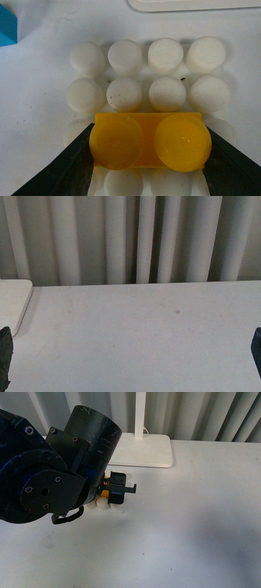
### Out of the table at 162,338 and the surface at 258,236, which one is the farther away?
The surface at 258,236

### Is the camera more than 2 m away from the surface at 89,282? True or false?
False

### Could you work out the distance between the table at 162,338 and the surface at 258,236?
~0.33 m

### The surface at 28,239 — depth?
~0.59 m

